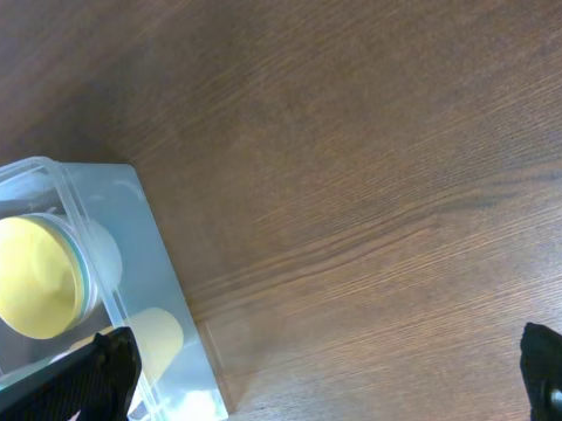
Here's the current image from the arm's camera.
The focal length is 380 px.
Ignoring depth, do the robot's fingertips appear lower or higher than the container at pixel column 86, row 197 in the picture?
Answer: lower
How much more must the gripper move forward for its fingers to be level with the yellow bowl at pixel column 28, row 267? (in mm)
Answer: 228 mm
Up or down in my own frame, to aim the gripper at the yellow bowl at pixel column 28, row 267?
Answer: down
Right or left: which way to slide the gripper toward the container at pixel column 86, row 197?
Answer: left
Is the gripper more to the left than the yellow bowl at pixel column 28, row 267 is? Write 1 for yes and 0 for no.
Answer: 0
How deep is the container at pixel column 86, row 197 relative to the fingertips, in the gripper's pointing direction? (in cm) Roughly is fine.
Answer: 21 cm
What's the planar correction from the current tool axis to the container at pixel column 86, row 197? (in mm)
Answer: left by 194 mm; down by 48 mm
